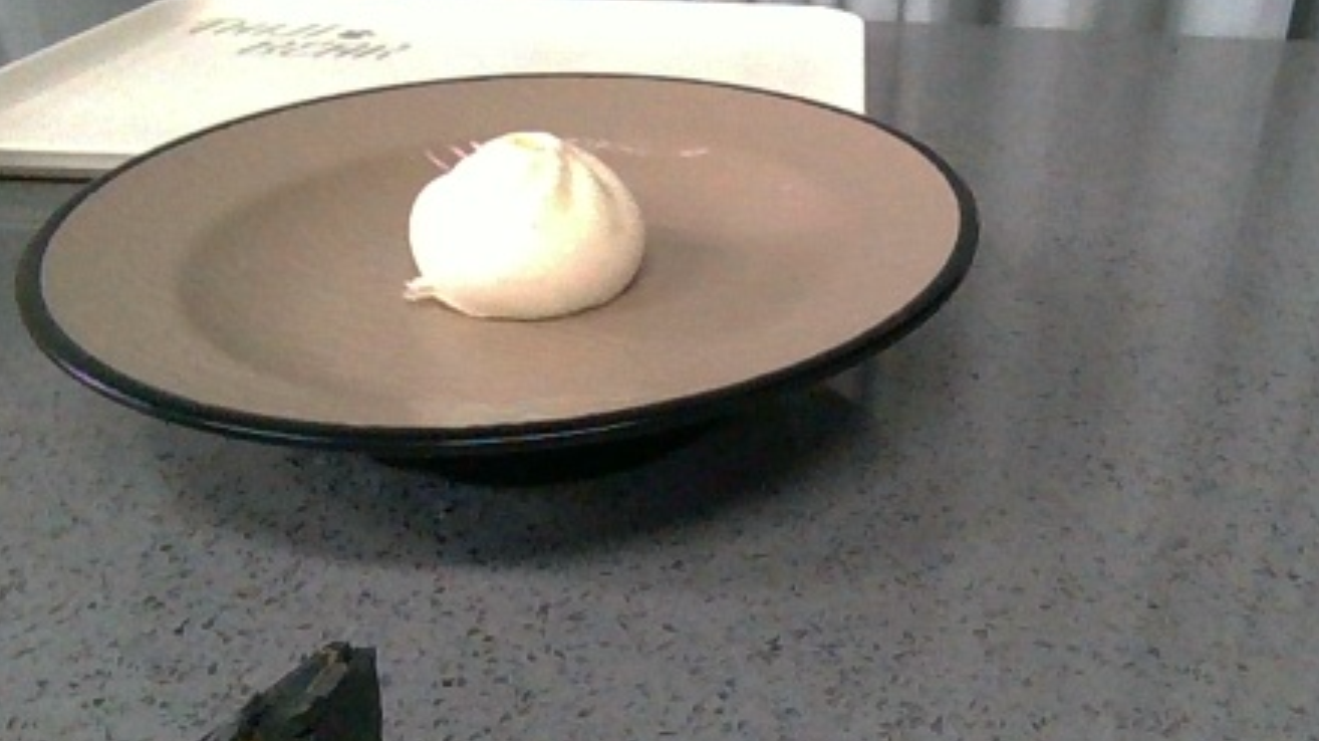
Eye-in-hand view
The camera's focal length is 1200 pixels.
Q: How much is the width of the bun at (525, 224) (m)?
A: Approx. 0.058 metres.
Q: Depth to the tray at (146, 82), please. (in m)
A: Approx. 0.555 metres.
